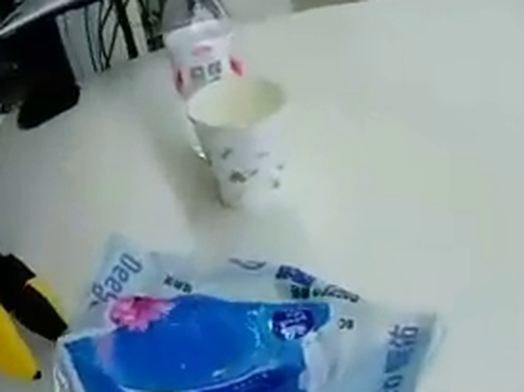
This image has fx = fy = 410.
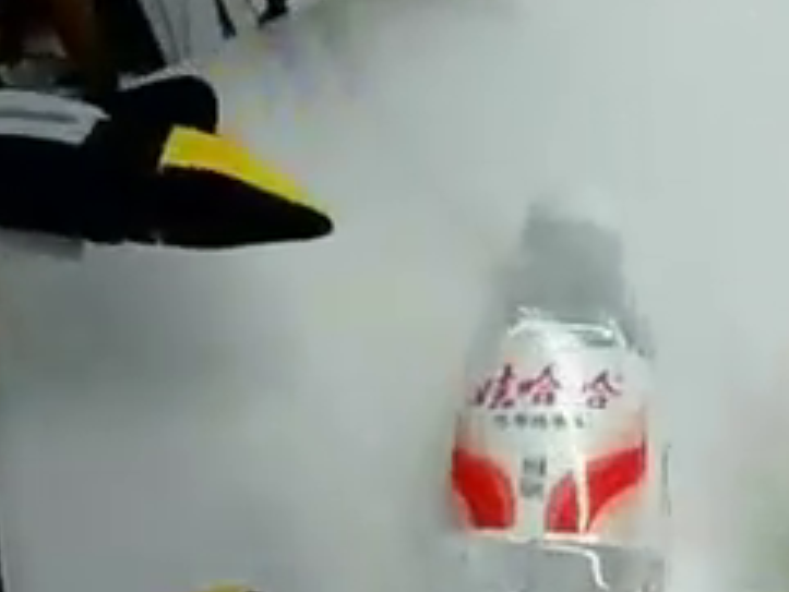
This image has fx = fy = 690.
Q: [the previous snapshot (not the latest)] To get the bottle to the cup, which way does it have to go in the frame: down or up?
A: down
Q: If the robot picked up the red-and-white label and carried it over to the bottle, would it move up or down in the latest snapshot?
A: down
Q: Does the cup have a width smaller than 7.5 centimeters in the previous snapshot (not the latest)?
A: Yes.
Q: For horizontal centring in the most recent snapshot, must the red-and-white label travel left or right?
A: left
